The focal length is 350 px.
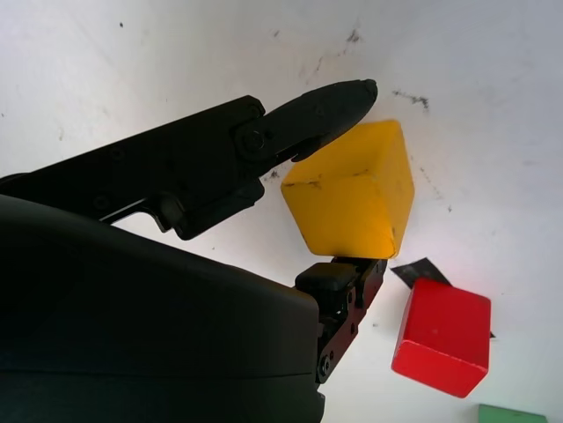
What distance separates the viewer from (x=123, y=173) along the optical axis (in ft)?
0.249

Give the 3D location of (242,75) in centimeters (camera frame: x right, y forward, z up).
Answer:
(-2.6, 19.0, 7.5)

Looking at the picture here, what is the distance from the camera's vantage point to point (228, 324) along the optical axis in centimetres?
6.8

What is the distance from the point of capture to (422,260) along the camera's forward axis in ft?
0.733

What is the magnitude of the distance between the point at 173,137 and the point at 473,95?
0.420 ft

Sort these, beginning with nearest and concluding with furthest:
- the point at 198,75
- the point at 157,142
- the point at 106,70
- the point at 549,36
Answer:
the point at 157,142
the point at 549,36
the point at 198,75
the point at 106,70

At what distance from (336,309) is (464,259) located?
124 millimetres

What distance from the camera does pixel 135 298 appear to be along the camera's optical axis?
5.6cm

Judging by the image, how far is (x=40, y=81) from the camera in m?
0.273

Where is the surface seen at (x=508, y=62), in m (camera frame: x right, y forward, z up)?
(0.085, 0.133, 0.058)

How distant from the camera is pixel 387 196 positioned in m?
0.143

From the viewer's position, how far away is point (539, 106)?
0.454ft

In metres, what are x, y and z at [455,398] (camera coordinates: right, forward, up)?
(0.157, 0.323, -0.175)

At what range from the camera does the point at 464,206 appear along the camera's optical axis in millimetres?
184

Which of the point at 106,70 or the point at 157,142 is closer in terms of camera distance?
the point at 157,142

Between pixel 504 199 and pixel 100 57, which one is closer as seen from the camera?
pixel 504 199

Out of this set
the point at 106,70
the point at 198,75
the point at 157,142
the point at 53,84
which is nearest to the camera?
the point at 157,142

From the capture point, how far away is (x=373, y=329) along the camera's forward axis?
1.003 feet

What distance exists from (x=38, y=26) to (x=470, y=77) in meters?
0.271

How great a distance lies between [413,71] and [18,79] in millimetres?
312

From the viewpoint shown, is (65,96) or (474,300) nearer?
(474,300)

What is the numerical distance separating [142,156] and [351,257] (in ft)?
0.384
